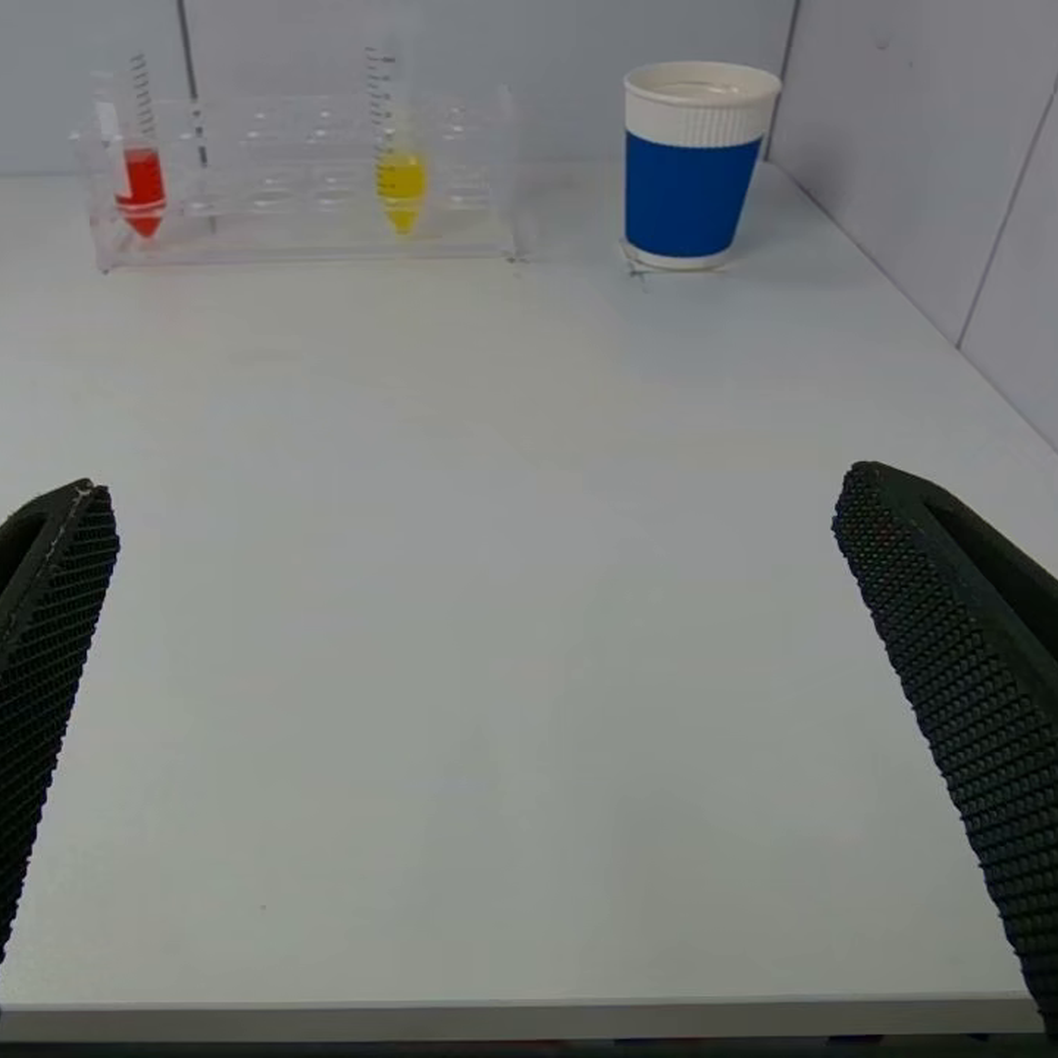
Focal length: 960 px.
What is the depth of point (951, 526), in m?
0.10
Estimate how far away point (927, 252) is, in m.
0.46
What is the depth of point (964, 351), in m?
0.43
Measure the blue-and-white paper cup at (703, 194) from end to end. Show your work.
Actual size ≈ 10.8 cm
Edges: (703, 62), (703, 268)
Apparent size = 268 - 62 = 206 px
